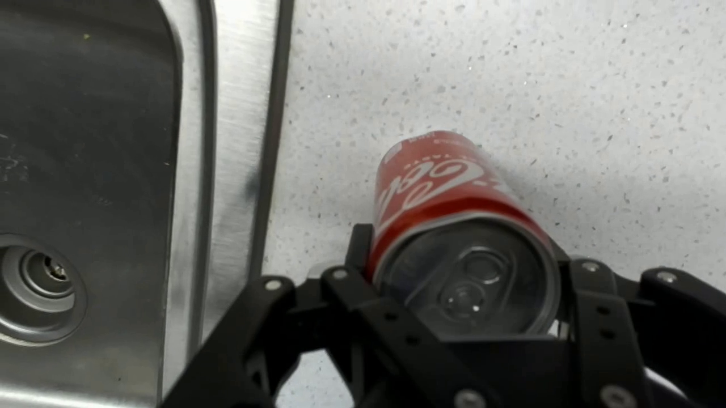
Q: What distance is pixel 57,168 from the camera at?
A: about 33.9 cm
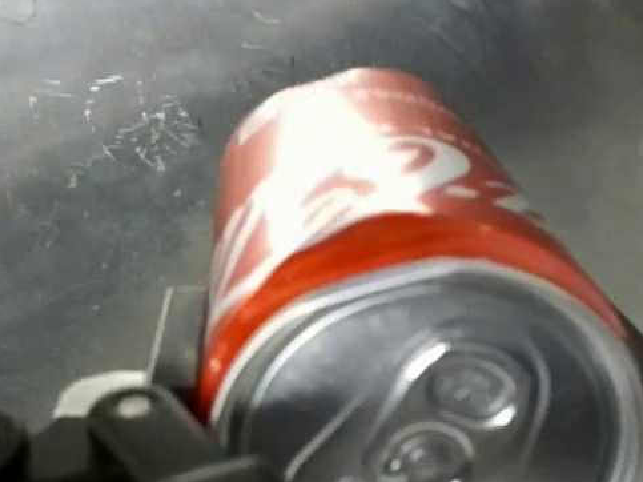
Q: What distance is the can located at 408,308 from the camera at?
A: about 12.9 cm
